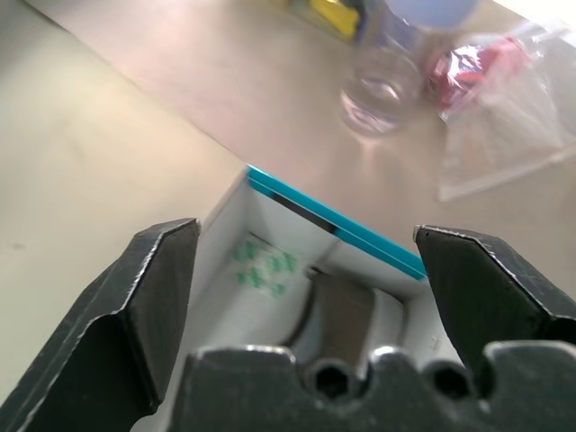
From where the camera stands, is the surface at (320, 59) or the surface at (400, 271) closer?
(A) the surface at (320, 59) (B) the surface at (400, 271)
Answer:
B
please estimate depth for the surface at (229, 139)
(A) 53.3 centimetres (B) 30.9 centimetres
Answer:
B
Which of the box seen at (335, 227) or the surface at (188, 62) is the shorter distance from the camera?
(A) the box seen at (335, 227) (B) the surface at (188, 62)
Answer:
A
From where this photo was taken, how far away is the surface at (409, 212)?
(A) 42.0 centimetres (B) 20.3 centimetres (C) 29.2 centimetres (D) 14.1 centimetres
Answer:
C
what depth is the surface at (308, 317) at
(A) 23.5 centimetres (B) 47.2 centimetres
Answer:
A
